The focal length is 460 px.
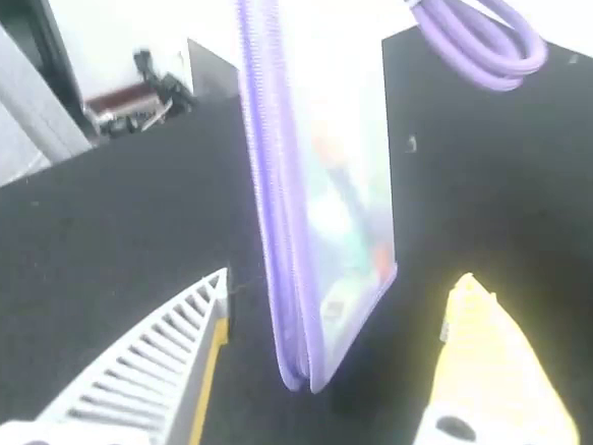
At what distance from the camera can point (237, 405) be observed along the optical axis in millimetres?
272

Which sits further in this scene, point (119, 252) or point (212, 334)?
point (119, 252)

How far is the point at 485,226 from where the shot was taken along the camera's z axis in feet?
1.237

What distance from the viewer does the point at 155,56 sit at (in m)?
1.643

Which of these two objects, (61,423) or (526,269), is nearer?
(61,423)

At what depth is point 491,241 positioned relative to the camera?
36.4cm

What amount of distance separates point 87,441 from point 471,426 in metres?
0.059

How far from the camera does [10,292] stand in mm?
341

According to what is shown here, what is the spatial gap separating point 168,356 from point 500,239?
1.077ft

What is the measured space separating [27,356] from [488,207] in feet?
1.194

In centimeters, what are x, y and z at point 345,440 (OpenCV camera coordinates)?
(2.6, 11.7, 25.4)

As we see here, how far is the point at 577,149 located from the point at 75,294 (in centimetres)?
46.1

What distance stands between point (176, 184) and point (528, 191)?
1.021 feet

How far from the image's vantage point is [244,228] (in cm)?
37.7

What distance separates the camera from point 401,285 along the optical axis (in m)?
0.328

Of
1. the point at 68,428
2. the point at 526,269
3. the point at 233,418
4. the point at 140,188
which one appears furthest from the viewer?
the point at 140,188

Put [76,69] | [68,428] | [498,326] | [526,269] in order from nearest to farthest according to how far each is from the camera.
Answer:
[68,428] → [498,326] → [526,269] → [76,69]

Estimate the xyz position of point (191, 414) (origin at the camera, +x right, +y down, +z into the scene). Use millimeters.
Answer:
(-21, 38, 92)

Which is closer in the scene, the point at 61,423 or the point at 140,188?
the point at 61,423

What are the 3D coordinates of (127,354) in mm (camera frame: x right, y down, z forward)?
(-34, 27, 94)

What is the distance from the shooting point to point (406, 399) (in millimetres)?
269

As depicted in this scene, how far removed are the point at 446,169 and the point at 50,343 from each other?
35.1cm

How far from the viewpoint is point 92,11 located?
1438mm
